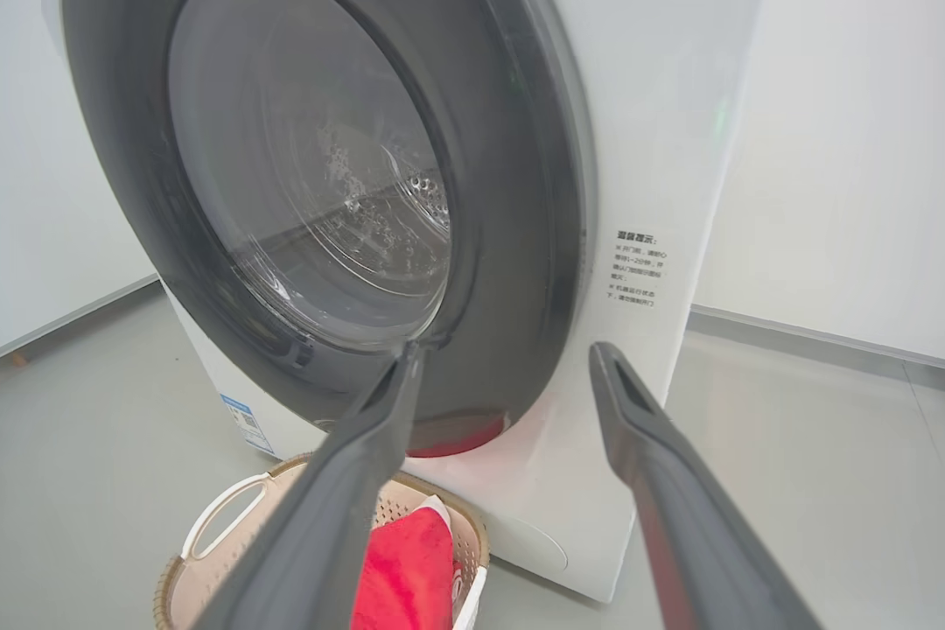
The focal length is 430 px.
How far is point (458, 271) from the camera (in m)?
0.267
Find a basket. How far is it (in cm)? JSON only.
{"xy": [195, 571], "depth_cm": 39.4}
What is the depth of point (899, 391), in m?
0.744
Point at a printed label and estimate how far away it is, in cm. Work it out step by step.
Position in the image: (634, 272)
Edges: (629, 304), (645, 232)
Span in pixels = √((645 − 629)² + (304 − 232)²) = 74 px
Actual span ≈ 4.3 cm
Distance = focal length × actual span / span in pixels = 430 × 4.3 / 74 = 25.0 cm
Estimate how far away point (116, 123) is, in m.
0.354
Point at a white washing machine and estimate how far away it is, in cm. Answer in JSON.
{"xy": [459, 129], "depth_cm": 21.7}
